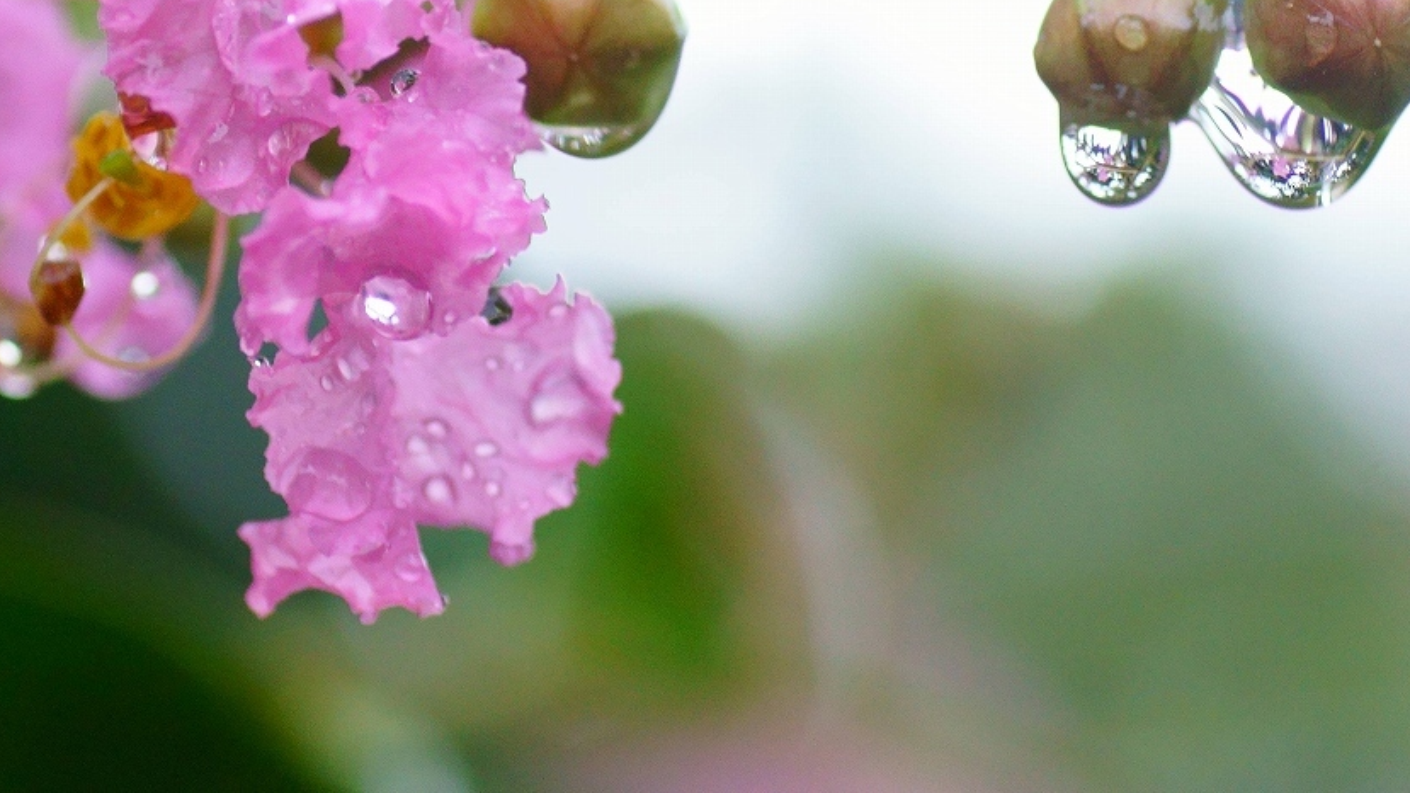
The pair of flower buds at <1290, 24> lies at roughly 0.108 m from the camera.
